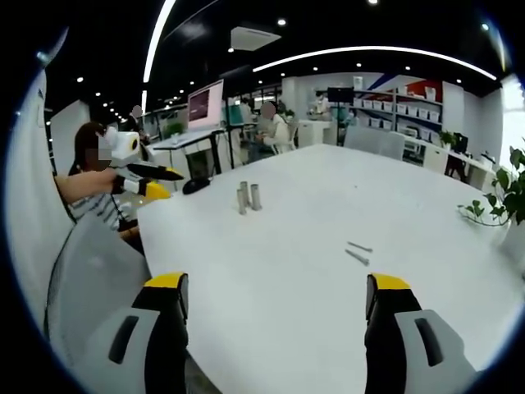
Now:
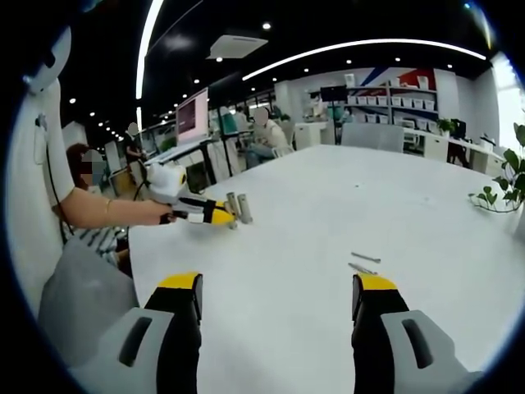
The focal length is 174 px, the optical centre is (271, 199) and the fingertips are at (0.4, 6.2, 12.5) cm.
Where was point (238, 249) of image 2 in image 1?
[245, 234]
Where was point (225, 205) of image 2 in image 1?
[237, 193]
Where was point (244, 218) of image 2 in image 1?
[255, 206]
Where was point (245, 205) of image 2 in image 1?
[257, 194]
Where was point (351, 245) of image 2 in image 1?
[348, 237]
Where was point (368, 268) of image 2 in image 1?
[361, 256]
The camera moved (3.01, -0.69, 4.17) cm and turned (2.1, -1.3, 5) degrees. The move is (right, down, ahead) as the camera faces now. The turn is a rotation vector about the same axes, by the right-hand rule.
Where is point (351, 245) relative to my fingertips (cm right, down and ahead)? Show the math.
Match in image 1: (348, 237)
Lens distortion: small
Without the rotation = (348, 237) rotated by (-2.1, 1.3, -5) degrees = (357, 237)
Shift in y = 237 - 245 = -8 px, too small to triangulate
Depth ≈ 27.0 cm
Right of the camera ≈ 13.7 cm
Down from the camera ≈ 7.9 cm
Offset = (right, down, depth) - fingertips = (13.7, 7.9, 27.0) - (0.4, 6.2, 12.5) = (13.3, 1.7, 14.5) cm
Between the fingers? no
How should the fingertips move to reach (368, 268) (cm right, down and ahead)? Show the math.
Match in image 1: (361, 256)
Lens distortion: too large to triangulate
Depth ≈ 21.8 cm
Right of the camera ≈ 14.5 cm
Down from the camera ≈ 10.4 cm
Offset = (right, down, depth) - fingertips = (14.5, 10.4, 21.8) - (0.4, 6.2, 12.5) = (14.1, 4.2, 9.3) cm
Between the fingers? no
